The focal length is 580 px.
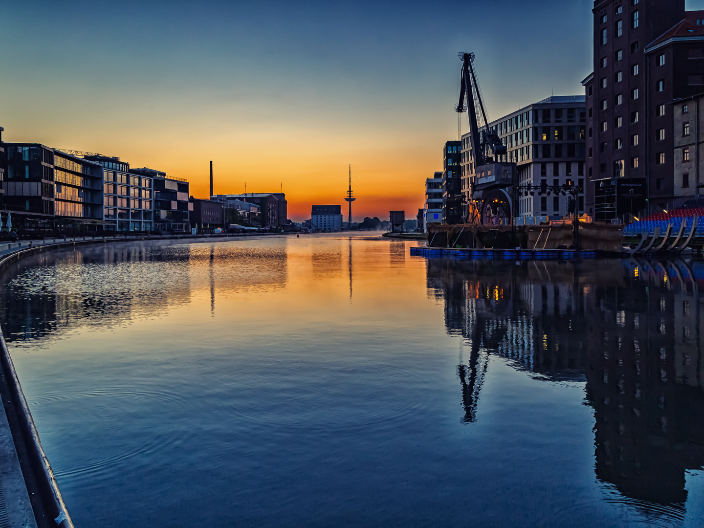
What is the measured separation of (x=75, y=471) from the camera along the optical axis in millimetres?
6529

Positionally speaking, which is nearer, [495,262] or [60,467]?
[60,467]

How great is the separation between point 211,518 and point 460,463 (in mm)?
2875

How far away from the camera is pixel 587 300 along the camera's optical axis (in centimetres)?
2145

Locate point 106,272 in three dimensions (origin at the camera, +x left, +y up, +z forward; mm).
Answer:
(14898, -491, 35056)

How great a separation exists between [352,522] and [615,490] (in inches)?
114

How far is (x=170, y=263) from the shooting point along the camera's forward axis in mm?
44898

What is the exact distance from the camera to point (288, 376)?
10.7m

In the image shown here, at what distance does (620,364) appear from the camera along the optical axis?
11647 mm

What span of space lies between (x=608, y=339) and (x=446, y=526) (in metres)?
10.3

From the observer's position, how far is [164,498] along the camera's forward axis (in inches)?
235

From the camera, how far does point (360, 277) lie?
32.6 metres

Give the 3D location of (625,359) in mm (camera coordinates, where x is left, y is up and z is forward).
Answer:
(-5723, -2004, 12076)

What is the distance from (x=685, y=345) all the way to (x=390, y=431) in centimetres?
909

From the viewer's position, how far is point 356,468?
6605 mm

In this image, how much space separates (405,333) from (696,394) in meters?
7.11

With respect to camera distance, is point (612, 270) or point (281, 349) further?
point (612, 270)

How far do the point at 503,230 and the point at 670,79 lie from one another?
34.7 m

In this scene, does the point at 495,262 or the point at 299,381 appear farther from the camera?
the point at 495,262

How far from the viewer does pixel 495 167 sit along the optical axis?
237 feet

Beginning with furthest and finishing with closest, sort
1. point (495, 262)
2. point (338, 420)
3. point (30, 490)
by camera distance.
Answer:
1. point (495, 262)
2. point (338, 420)
3. point (30, 490)

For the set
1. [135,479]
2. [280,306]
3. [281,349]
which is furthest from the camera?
[280,306]

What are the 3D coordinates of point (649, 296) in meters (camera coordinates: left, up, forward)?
(-11.63, -1.25, 22.56)
